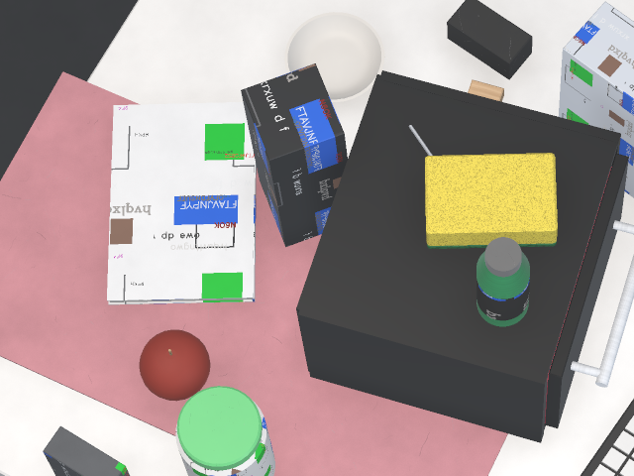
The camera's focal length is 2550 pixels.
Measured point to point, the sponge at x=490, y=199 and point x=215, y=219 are 0.33 metres apart.
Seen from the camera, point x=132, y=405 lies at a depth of 2.35 metres.
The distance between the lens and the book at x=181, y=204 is 2.41 metres.
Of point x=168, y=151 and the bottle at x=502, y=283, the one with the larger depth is point x=168, y=151.
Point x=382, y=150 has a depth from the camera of 2.25 metres.
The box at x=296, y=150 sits 2.21 metres from the camera.
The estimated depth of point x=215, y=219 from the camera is 2.40 metres.
